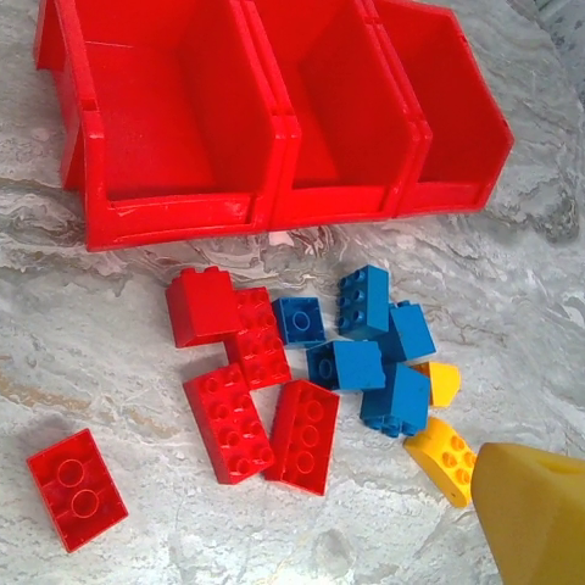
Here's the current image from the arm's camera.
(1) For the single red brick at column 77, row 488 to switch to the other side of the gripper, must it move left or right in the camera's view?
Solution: right
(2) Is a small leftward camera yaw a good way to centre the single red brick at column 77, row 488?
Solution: yes
